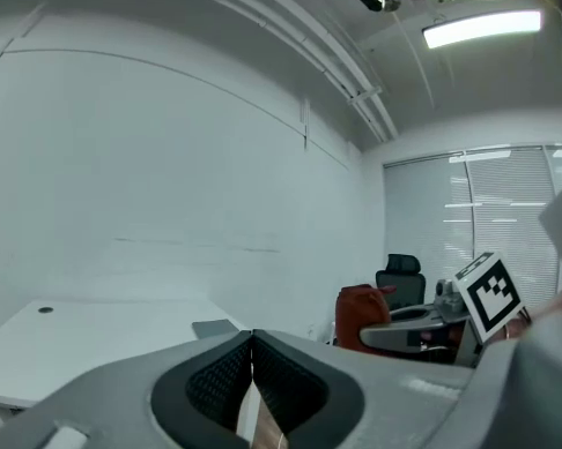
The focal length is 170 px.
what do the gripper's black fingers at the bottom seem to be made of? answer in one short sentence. they look like they're made of black plastic or rubber.
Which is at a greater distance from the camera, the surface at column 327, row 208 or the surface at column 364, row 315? The surface at column 327, row 208 is farther.
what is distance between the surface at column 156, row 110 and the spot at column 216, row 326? Estimated: 117.4 centimeters.
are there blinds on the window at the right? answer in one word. yes
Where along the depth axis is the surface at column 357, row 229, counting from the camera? Roughly 230.5 centimeters from the viewpoint.
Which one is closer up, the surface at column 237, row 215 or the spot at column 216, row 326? That would be the spot at column 216, row 326.
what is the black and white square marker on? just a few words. on a white box-like block
